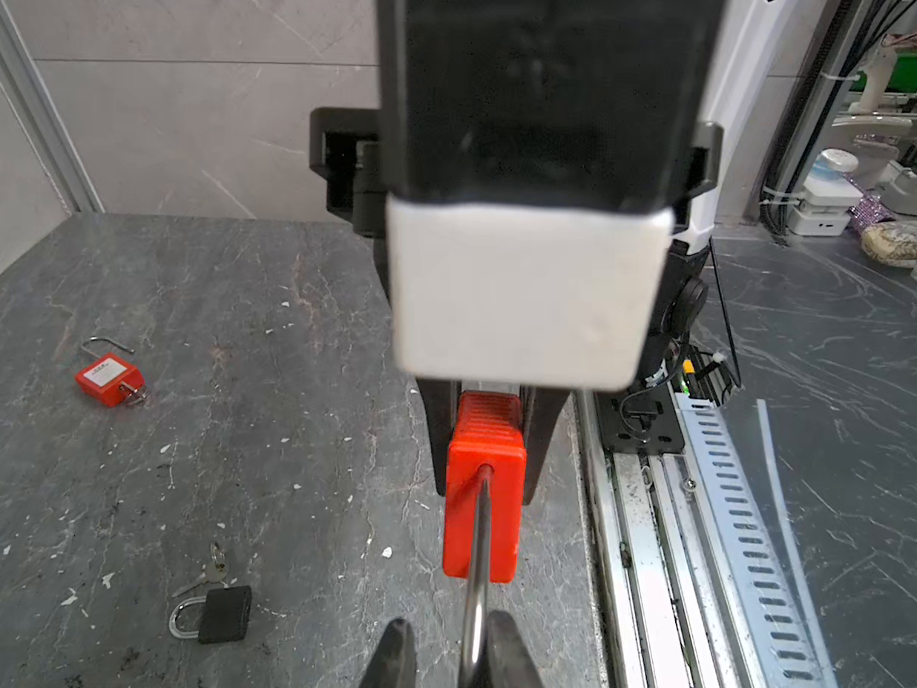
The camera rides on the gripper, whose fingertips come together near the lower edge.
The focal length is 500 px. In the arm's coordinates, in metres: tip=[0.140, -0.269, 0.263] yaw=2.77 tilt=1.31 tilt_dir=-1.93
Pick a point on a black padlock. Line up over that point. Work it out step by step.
Black padlock: at (223, 614)
Spot straight below the gripper: below the picture
Error right in the picture ≈ -0.161 m
Error up in the picture ≈ 0.115 m
Picture right, in the arm's axes = (cos(yaw), sin(yaw)) = (cos(2.77), sin(2.77)) = (-0.932, 0.363)
Picture up, in the arm's axes = (-sin(yaw), cos(yaw)) = (-0.363, -0.932)
Move = error right × picture right + error up × picture up = -0.161 × (-0.932, 0.363) + 0.115 × (-0.363, -0.932) = (0.108, -0.166) m
Goal = tip + move = (0.140, -0.269) + (0.108, -0.166) = (0.248, -0.435) m
Length of the move = √(0.108² + (-0.166)²) = 0.198 m
Lined up to begin with (within 0.02 m)? 0.198 ≥ 0.02, so no
